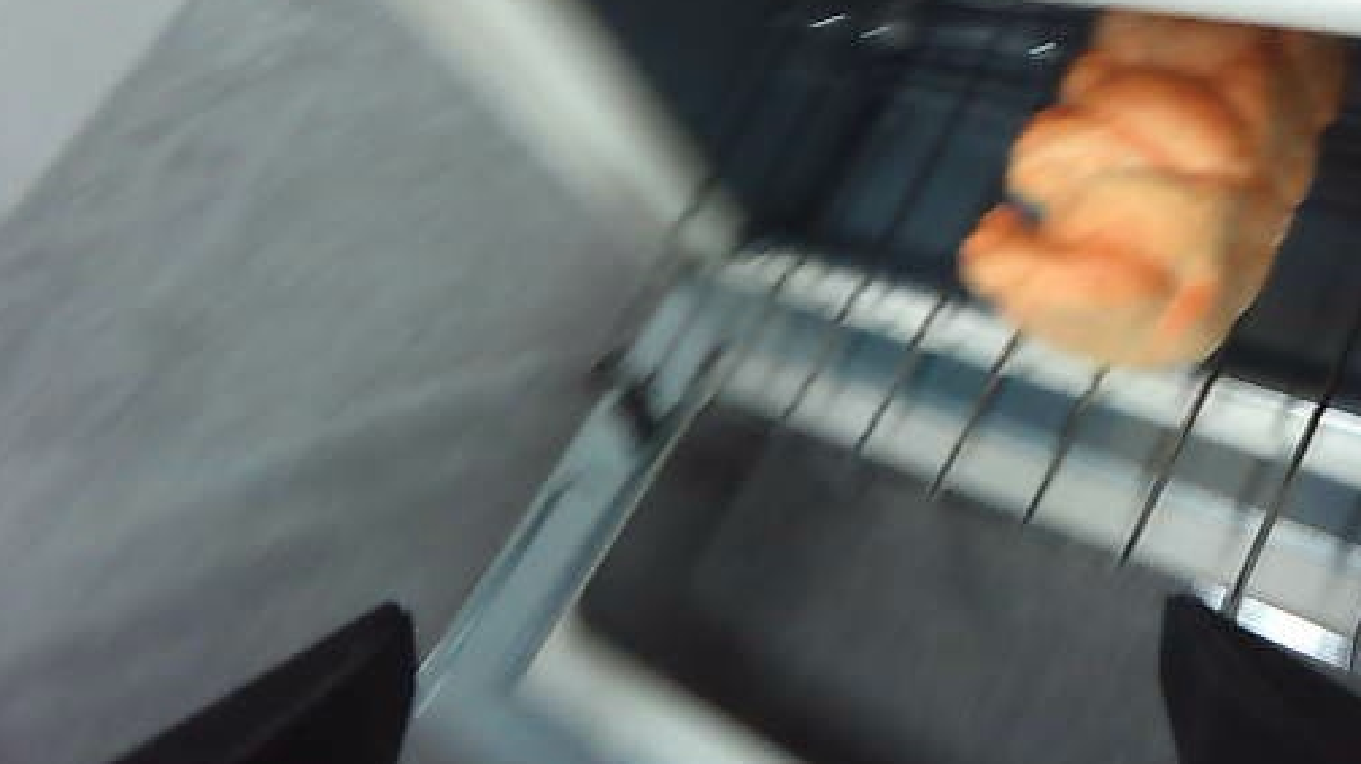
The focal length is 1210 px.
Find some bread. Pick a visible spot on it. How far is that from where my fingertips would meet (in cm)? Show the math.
Where the fingertips would meet: pixel (795, 639), depth ≈ 12.3 cm
Bread: pixel (1157, 220), depth ≈ 23.7 cm
Forward = object depth − fingertip depth = 23.7 − 12.3 = 11.4 cm
Right of the fingertips ≈ 7.1 cm
Down from the fingertips ≈ -5.4 cm
Distance = √(forward² + right² + down²) = √(11.4² + 7.1² + (-5.4)²) = 14.5 cm
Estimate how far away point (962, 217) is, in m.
0.380
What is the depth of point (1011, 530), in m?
0.345
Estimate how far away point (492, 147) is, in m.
0.529
